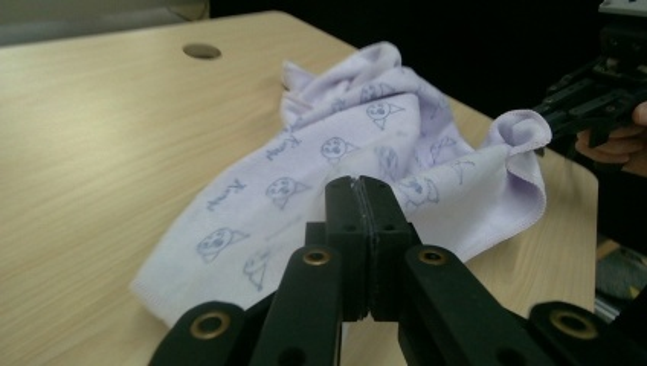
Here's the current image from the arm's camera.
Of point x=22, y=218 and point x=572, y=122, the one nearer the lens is point x=22, y=218.
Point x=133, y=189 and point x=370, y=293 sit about 9.3 inches from each other.
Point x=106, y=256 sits 8.5 inches from the camera.
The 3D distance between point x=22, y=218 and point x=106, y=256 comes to 2.5 inches.
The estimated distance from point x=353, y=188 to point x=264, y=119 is 10.7 inches.
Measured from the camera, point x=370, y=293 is 3.3 inches away.
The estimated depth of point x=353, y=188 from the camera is 4.6 inches.
